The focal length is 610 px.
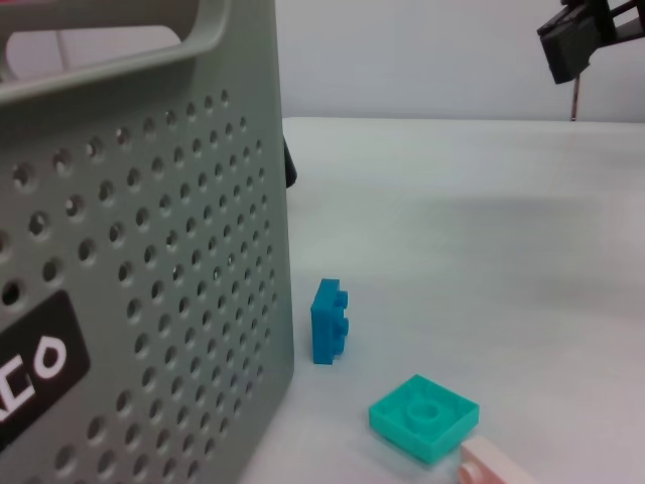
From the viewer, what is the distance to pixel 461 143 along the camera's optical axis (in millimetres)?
651

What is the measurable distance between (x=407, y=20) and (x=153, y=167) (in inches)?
25.52

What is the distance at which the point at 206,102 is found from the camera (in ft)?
0.593

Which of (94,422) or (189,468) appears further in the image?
(189,468)

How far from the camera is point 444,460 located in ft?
0.776

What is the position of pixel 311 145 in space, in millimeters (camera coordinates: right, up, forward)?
(-5, 114, 689)

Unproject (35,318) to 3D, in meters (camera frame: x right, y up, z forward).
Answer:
(-0.056, -0.014, 0.125)

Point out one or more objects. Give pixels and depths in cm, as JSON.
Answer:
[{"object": "teal block", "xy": [423, 415], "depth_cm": 24.5}, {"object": "bin wall", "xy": [152, 253], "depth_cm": 15.9}, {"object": "blue block", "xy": [330, 323], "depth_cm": 29.2}]

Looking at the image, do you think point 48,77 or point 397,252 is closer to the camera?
point 48,77

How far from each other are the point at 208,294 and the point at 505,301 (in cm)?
21.3

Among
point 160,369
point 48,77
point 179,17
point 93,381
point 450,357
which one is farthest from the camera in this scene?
point 450,357

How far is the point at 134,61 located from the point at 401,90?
2.206 feet

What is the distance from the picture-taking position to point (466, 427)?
0.793 ft

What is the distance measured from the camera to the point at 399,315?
1.121 ft

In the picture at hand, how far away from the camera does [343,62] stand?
2.589 feet

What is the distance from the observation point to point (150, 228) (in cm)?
15.7

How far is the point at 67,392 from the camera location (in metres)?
0.135

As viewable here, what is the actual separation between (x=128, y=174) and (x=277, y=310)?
0.365ft
